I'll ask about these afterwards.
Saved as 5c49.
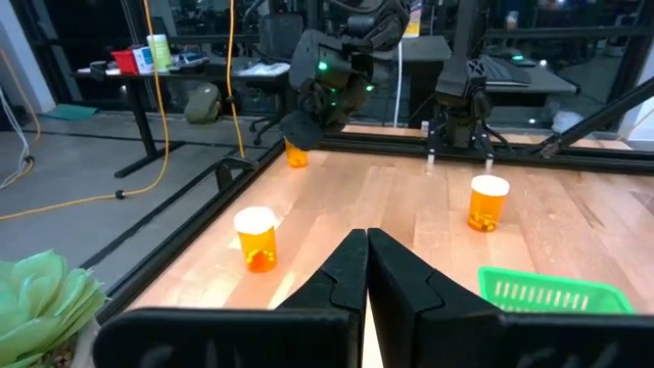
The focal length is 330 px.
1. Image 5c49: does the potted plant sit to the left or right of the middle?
left
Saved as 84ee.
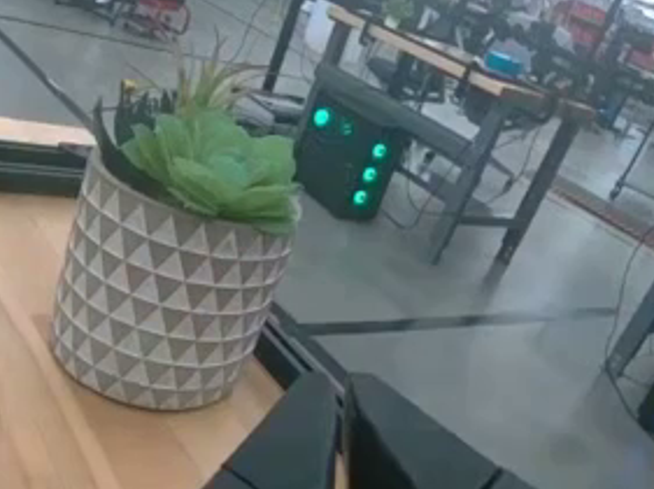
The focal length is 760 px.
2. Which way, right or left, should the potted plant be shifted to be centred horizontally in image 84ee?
right
